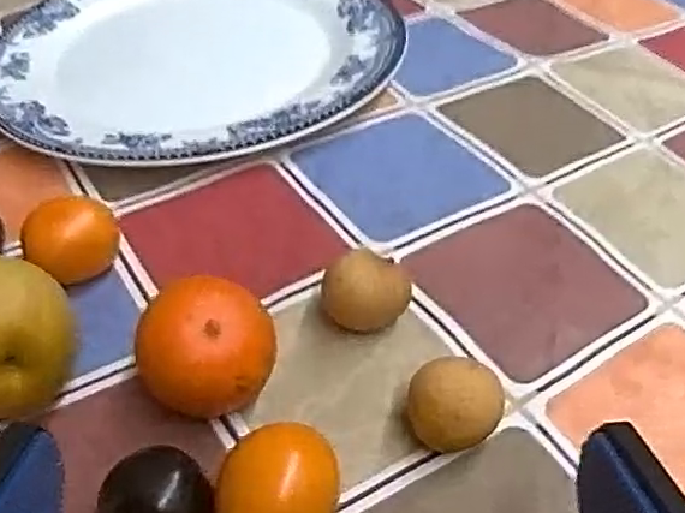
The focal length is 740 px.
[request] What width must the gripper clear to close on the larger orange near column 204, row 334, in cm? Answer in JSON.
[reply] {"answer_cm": 4.0}
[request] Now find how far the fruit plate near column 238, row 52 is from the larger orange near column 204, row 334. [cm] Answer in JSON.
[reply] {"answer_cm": 21.2}
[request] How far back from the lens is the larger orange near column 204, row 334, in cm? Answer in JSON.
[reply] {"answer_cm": 19.9}
